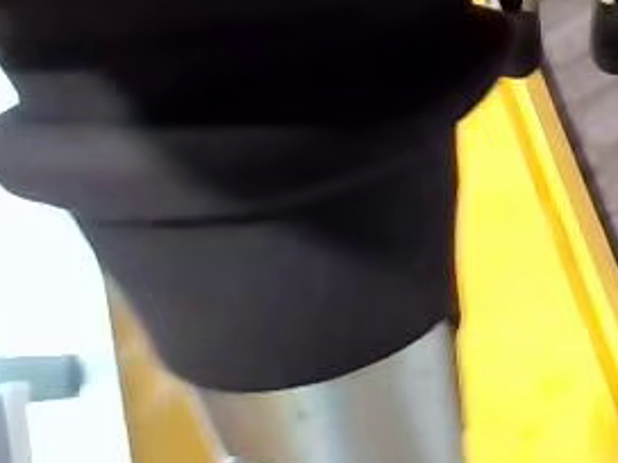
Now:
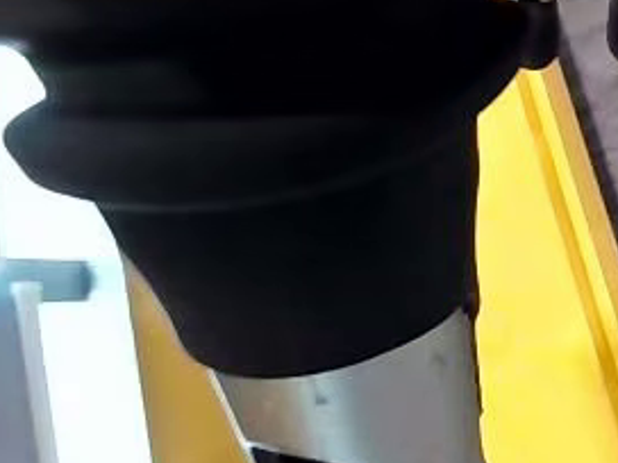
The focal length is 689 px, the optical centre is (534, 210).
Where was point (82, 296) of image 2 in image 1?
[73, 392]
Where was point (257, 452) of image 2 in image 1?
on the gripper
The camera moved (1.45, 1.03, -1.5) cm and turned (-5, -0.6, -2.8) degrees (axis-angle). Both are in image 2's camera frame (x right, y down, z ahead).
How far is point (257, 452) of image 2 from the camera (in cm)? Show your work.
In image 1: it moves with the camera, so can't triangulate
Depth: about 6.7 cm
